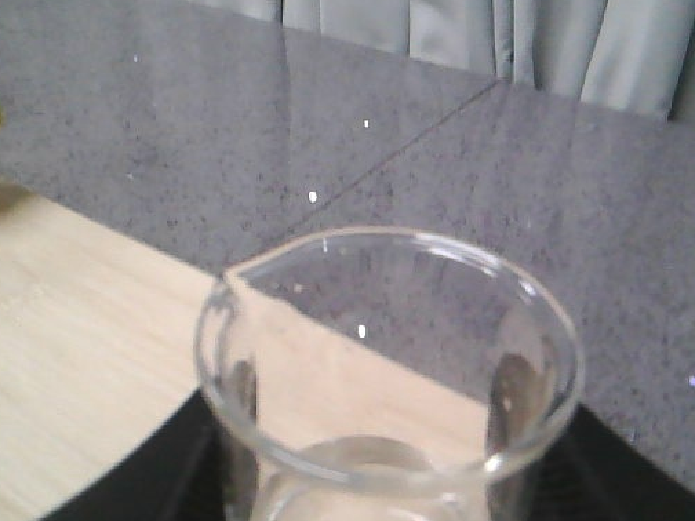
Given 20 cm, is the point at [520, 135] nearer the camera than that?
No
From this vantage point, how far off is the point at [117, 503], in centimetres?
~7.6 cm
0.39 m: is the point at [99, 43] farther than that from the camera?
Yes
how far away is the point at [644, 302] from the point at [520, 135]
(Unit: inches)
~6.4 in
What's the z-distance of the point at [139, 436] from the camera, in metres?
~0.186 m
